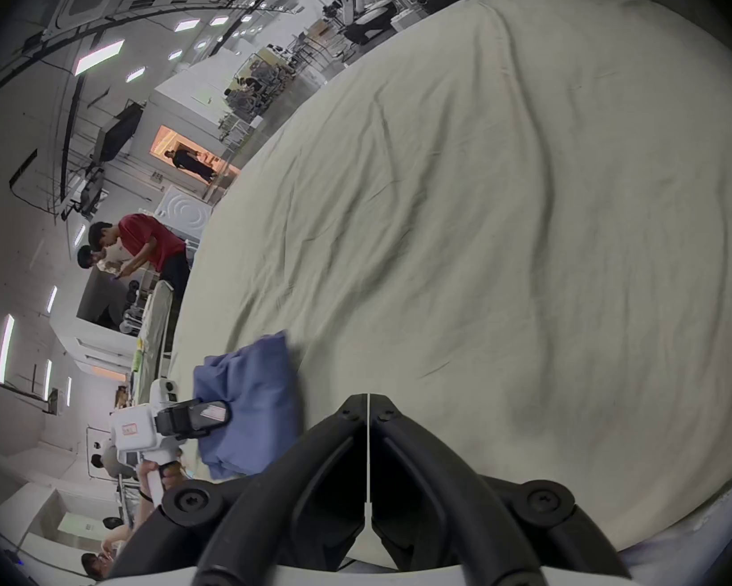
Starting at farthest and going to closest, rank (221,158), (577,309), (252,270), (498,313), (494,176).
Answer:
1. (221,158)
2. (252,270)
3. (494,176)
4. (498,313)
5. (577,309)

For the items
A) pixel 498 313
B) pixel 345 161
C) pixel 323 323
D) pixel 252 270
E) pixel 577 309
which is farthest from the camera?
pixel 252 270

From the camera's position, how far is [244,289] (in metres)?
0.438

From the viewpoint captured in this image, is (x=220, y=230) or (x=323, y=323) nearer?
(x=323, y=323)

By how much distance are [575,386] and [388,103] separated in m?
0.467

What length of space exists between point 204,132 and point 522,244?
25.739 feet

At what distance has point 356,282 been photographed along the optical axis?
25.6 cm

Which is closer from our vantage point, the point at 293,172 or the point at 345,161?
the point at 345,161

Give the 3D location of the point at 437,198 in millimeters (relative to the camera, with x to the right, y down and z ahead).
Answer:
(68, -90, 226)

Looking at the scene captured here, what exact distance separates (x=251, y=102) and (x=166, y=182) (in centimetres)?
350.8

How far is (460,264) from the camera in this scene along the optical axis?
0.190 meters

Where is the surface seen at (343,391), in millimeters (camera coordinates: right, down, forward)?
(-20, 90, 220)

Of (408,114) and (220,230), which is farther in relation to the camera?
(220,230)

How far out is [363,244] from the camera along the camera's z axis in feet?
0.885

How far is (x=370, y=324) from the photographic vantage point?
0.227m

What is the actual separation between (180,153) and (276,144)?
24.885 ft

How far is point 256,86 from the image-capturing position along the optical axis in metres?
4.416

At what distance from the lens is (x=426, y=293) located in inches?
7.91

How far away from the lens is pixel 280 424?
8.66 inches

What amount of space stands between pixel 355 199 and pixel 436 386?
241 millimetres

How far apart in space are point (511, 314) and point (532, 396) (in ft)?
0.185

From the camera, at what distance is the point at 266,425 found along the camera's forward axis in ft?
0.729

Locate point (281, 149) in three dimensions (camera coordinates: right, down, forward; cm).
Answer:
(-25.6, -43.4, 66.2)
